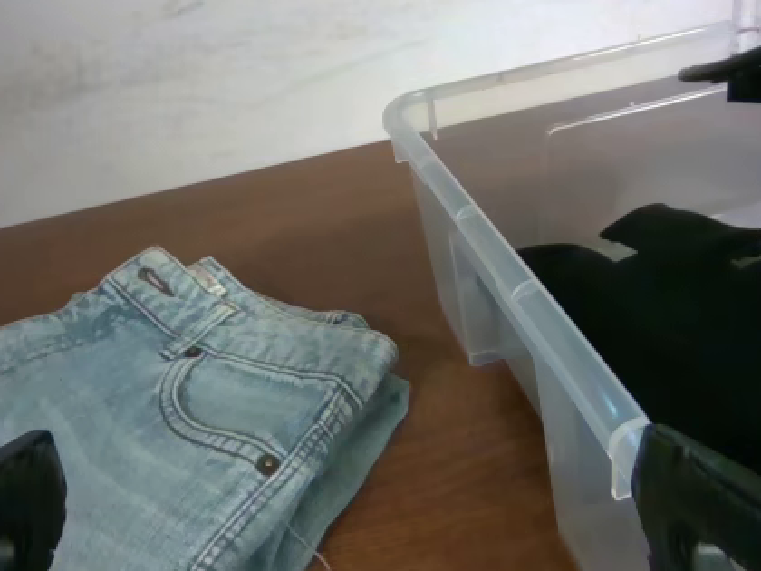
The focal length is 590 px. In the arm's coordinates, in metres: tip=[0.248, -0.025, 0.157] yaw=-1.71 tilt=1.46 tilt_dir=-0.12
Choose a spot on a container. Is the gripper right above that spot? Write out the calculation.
Container: at (551, 144)
Where the gripper would land: below the picture
Gap right in the picture ≈ 0.110 m
Gap up in the picture ≈ 0.278 m
Picture right, in the arm's axes = (cos(yaw), sin(yaw)) = (cos(-1.71), sin(-1.71)) = (-0.139, -0.990)
Picture up, in the arm's axes = (-sin(yaw), cos(yaw)) = (0.990, -0.139)
Move = gap right × picture right + gap up × picture up = 0.110 × (-0.139, -0.990) + 0.278 × (0.990, -0.139) = (0.260, -0.148) m
Target = tip + move = (0.248, -0.025) + (0.260, -0.148) = (0.508, -0.173) m
Length of the move = √(0.260² + (-0.148)²) = 0.299 m
Lined up (within 0.02 m)? 0.299 ≥ 0.02, so no
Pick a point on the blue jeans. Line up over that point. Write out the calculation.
Blue jeans: at (216, 397)
Where the gripper would land: below the picture
Gap right in the picture ≈ -0.093 m
Gap up in the picture ≈ 0.151 m
Picture right, in the arm's axes = (cos(yaw), sin(yaw)) = (cos(-1.71), sin(-1.71)) = (-0.139, -0.990)
Picture up, in the arm's axes = (-sin(yaw), cos(yaw)) = (0.990, -0.139)
Move = gap right × picture right + gap up × picture up = -0.093 × (-0.139, -0.990) + 0.151 × (0.990, -0.139) = (0.162, 0.071) m
Target = tip + move = (0.248, -0.025) + (0.162, 0.071) = (0.410, 0.046) m
Length of the move = √(0.162² + 0.071²) = 0.177 m
Already lined up (within 0.02 m)? 0.177 ≥ 0.02, so no
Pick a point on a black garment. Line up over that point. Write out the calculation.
Black garment: at (696, 314)
Where the gripper would land: below the picture
Gap right in the picture ≈ 0.132 m
Gap up in the picture ≈ 0.136 m
Picture right, in the arm's axes = (cos(yaw), sin(yaw)) = (cos(-1.71), sin(-1.71)) = (-0.139, -0.990)
Picture up, in the arm's axes = (-sin(yaw), cos(yaw)) = (0.990, -0.139)
Move = gap right × picture right + gap up × picture up = 0.132 × (-0.139, -0.990) + 0.136 × (0.990, -0.139) = (0.116, -0.150) m
Target = tip + move = (0.248, -0.025) + (0.116, -0.150) = (0.364, -0.175) m
Length of the move = √(0.116² + (-0.150)²) = 0.190 m
Already lined up (within 0.02 m)? 0.190 ≥ 0.02, so no
